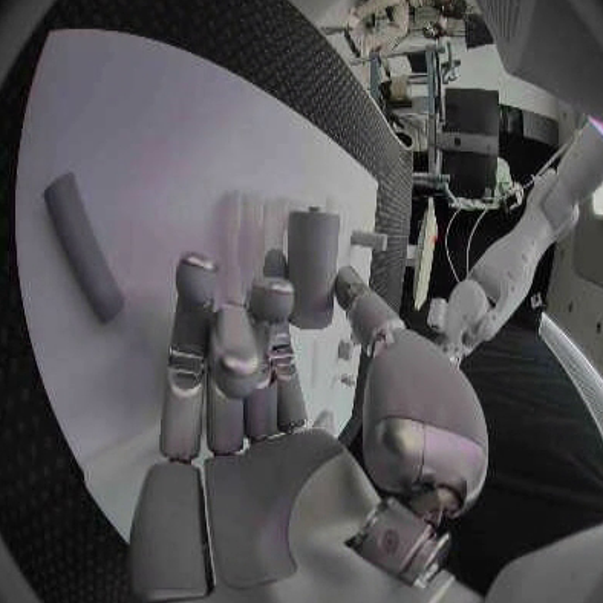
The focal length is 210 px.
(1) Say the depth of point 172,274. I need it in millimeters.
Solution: The depth is 98 mm.
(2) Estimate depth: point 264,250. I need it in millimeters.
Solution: Roughly 145 mm from the viewpoint.
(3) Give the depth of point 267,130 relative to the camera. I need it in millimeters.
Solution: The camera is 128 mm from point 267,130.
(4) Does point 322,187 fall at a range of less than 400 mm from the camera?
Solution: yep
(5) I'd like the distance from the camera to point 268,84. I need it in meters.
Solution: 0.121 m, roughly.
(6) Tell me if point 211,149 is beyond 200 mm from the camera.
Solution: nope
